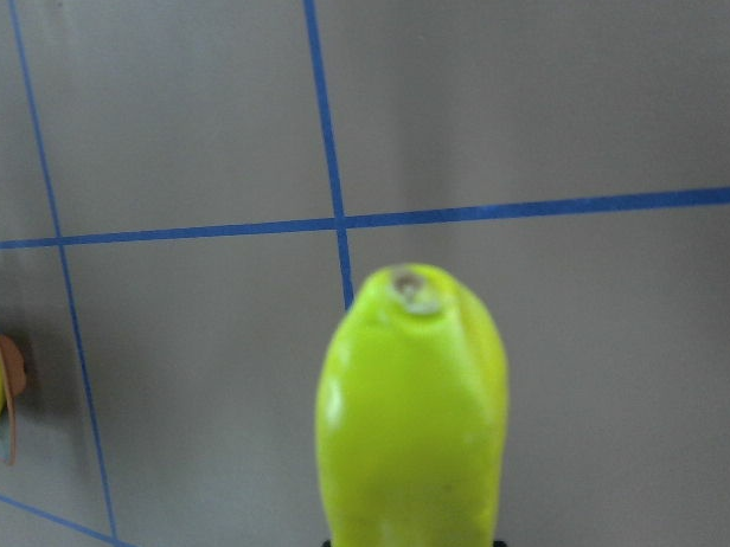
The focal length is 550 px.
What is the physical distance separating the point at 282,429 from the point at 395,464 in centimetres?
44.4

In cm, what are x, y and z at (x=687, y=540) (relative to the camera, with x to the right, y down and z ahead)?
(21.8, 18.0, 36.6)

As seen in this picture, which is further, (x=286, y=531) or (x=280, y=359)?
(x=286, y=531)

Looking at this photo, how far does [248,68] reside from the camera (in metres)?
0.47

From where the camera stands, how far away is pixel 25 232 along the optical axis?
692mm

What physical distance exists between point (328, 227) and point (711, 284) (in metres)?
0.28

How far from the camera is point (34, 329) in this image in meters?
0.72

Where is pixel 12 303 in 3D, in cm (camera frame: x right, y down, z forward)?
(-47.7, 4.1, 73.9)

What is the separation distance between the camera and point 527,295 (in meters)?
0.39

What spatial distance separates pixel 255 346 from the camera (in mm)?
531

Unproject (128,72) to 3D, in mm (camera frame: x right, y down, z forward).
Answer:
(-236, -201, 546)

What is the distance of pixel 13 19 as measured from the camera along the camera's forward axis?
62.1 cm

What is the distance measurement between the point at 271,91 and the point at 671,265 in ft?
1.10

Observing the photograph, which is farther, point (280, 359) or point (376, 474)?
point (280, 359)

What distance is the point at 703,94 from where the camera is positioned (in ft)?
1.04

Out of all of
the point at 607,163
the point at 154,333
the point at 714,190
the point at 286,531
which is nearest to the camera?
the point at 714,190

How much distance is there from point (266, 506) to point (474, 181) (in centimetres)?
39.5

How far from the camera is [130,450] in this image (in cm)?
66.6

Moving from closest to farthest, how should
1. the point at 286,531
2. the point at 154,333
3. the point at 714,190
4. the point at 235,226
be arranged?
the point at 714,190 → the point at 235,226 → the point at 286,531 → the point at 154,333

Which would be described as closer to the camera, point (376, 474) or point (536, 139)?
point (376, 474)

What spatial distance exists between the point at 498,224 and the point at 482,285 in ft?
0.16

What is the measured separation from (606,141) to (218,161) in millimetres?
333

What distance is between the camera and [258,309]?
520mm
